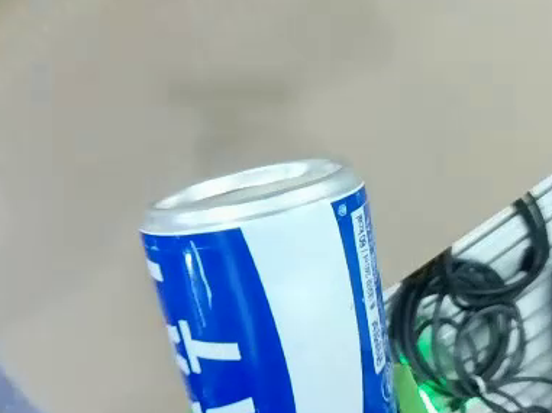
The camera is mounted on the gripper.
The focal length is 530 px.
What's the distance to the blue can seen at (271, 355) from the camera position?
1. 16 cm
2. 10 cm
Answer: 2
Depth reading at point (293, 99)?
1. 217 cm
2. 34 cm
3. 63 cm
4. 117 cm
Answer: 2
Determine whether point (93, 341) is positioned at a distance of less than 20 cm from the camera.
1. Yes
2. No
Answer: 2
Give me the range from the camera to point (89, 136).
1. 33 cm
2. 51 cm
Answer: 1
